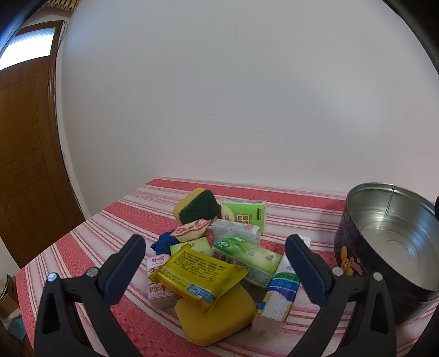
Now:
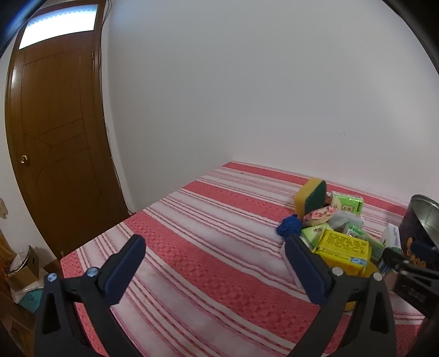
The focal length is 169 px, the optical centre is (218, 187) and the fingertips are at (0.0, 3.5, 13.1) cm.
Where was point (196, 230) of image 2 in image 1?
[97, 248]
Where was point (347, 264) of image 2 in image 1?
[184, 292]
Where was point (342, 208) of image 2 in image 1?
[235, 218]
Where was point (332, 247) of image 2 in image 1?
[175, 269]
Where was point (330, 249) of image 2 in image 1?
[172, 271]
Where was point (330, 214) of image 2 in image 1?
[197, 228]
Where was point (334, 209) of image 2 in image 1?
[205, 222]
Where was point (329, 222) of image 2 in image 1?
[211, 235]
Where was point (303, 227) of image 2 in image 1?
[173, 244]
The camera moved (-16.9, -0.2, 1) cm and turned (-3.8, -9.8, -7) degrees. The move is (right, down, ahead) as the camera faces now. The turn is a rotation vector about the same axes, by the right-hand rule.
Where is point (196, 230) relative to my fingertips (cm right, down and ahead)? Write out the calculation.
In image 1: (97, 248)
Lens distortion: too large to triangulate
Depth ~ 29.8 cm
Right of the camera ~ -4.0 cm
Down from the camera ~ 7.8 cm
Offset = (right, down, depth) - fingertips = (-4.0, 7.8, 29.8) - (0.0, 3.5, 13.1) = (-4.0, 4.3, 16.7) cm
Between the fingers? no
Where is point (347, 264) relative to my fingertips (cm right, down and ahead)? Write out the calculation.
In image 1: (184, 292)
Lens distortion: too large to triangulate
Depth ~ 13.8 cm
Right of the camera ~ 14.9 cm
Down from the camera ~ 8.8 cm
Offset = (right, down, depth) - fingertips = (14.9, 8.8, 13.8) - (0.0, 3.5, 13.1) = (14.9, 5.3, 0.7) cm
Between the fingers? no
